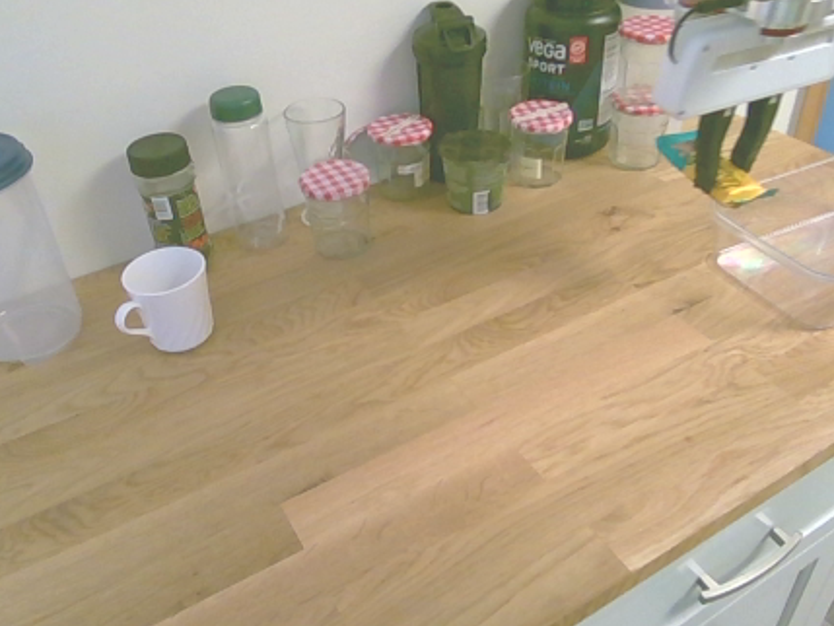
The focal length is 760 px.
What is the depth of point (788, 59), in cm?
66.1
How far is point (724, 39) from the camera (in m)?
0.61
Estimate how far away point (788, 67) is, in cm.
66.7
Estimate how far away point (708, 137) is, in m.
0.70
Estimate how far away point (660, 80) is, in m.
0.65
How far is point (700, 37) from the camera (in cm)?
60.7
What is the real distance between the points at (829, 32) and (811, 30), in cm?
2.4
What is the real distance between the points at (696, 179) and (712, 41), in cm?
16.7
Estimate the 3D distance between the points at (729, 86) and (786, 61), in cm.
6.1
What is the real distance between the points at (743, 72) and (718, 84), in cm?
2.6
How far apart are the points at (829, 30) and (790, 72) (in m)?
0.05
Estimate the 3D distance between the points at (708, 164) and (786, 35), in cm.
13.2
